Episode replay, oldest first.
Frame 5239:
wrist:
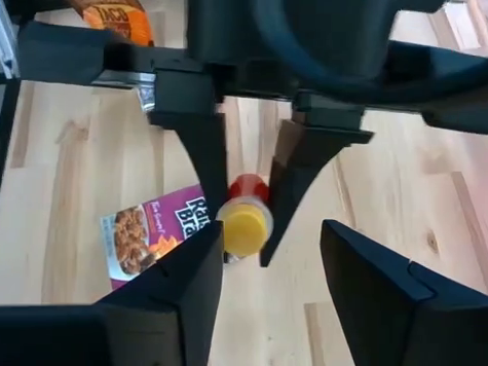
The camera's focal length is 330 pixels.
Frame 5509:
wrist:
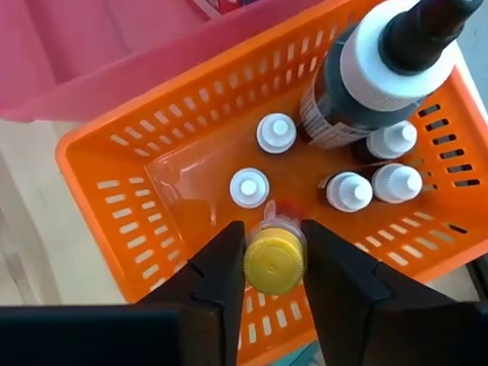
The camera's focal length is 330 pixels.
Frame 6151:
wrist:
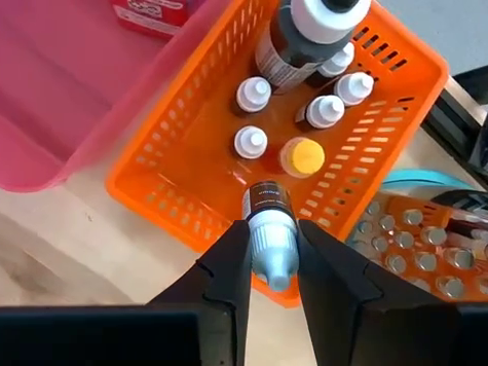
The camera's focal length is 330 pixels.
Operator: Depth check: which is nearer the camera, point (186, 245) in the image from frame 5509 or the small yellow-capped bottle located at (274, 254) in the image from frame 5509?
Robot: The small yellow-capped bottle located at (274, 254) in the image from frame 5509
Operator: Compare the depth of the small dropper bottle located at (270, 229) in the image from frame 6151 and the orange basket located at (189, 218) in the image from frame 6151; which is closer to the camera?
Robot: The small dropper bottle
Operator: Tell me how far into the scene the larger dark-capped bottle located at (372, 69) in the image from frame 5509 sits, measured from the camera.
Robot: 8.8 cm
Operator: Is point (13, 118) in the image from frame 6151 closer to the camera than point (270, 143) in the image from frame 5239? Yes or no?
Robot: Yes
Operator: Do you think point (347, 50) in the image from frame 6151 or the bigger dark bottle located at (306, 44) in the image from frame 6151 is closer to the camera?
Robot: The bigger dark bottle located at (306, 44) in the image from frame 6151
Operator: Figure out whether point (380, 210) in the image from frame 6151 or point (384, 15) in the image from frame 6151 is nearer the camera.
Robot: Point (384, 15) in the image from frame 6151
